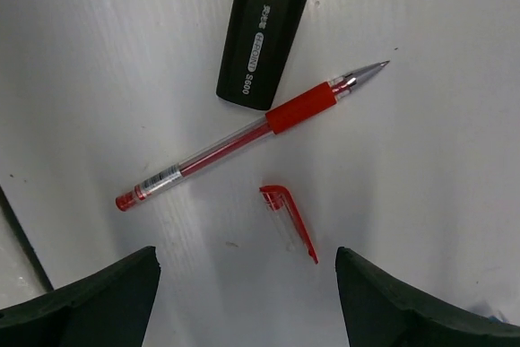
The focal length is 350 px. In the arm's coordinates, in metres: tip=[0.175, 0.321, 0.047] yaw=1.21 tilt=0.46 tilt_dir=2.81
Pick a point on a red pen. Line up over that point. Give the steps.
Red pen: at (325, 95)
Where the gripper would land: (249, 222)
Gap right in the picture ≈ 0.032 m
Gap up in the picture ≈ 0.061 m
Picture right, in the arm's axes = (cos(yaw), sin(yaw)) = (cos(1.21), sin(1.21)) = (0.353, 0.936)
Picture up, in the arm's axes = (-sin(yaw), cos(yaw)) = (-0.936, 0.353)
Move = gap right × picture right + gap up × picture up = 0.032 × (0.353, 0.936) + 0.061 × (-0.936, 0.353) = (-0.046, 0.051) m
Goal = tip + move = (0.175, 0.321) + (-0.046, 0.051) = (0.129, 0.372) m
Length of the move = √((-0.046)² + 0.051²) = 0.069 m
Lined up before moving (within 0.02 m)? 0.069 ≥ 0.02, so no
